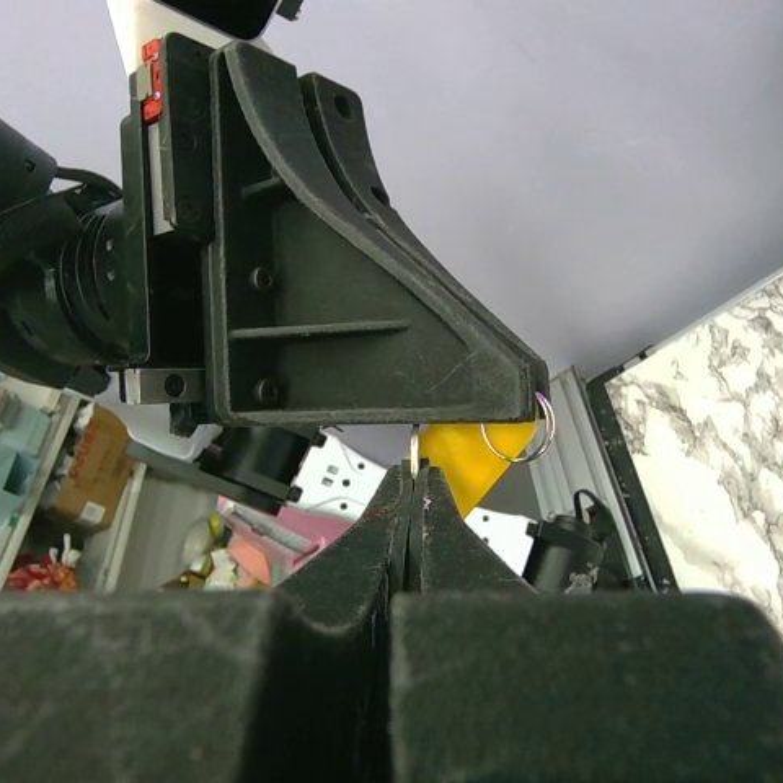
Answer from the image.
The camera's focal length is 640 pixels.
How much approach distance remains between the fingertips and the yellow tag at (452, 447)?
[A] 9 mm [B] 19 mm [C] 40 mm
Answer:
[A] 9 mm
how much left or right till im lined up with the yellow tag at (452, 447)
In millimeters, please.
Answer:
right 8 mm
